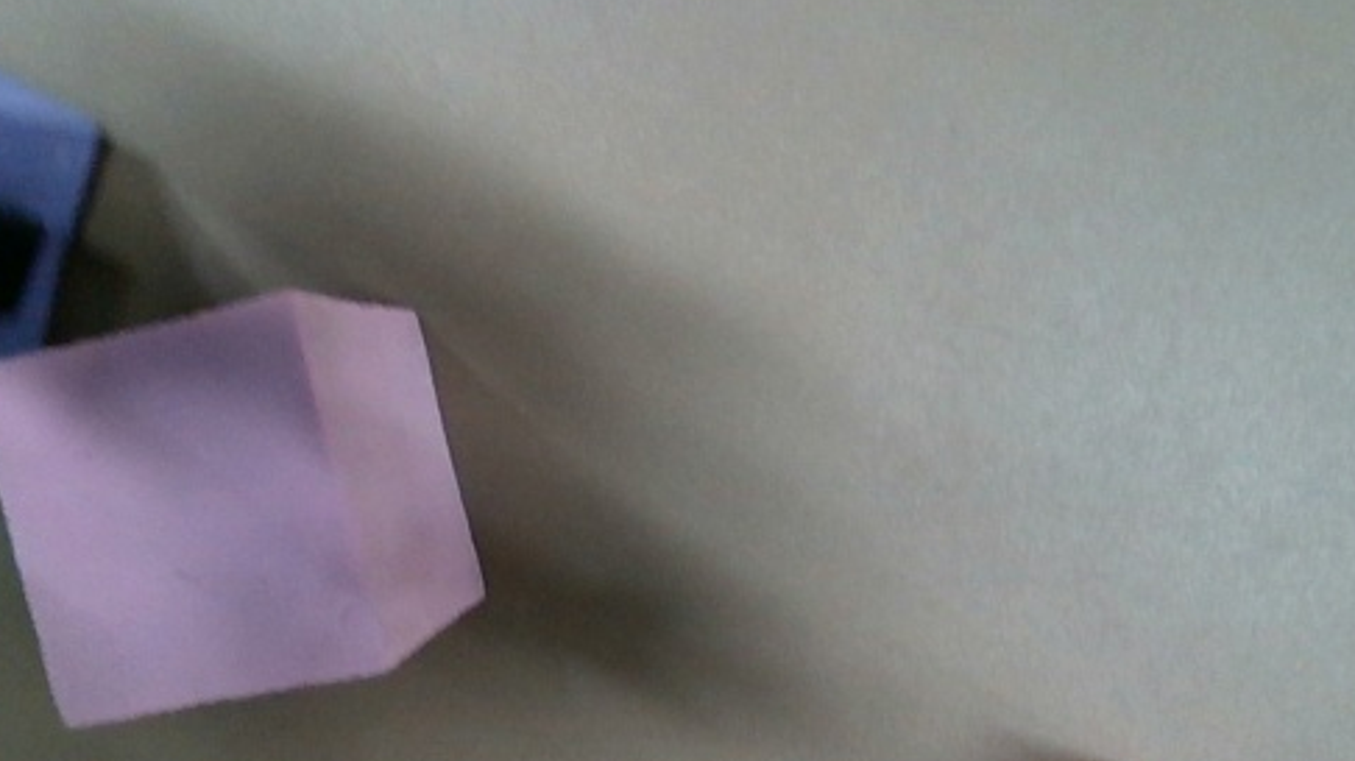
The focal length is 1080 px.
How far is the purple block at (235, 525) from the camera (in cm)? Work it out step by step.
True span ~ 5.8 cm
Edges: (184, 320), (276, 690)
Span in pixels = sqrt((276 - 184)**2 + (690 - 320)**2) = 381 px
Distance from the camera = focal length * true span / span in pixels = 1080 * 5.8 / 381 = 16.4 cm
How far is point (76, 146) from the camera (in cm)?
21.7
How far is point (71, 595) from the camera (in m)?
0.169
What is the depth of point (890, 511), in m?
0.219
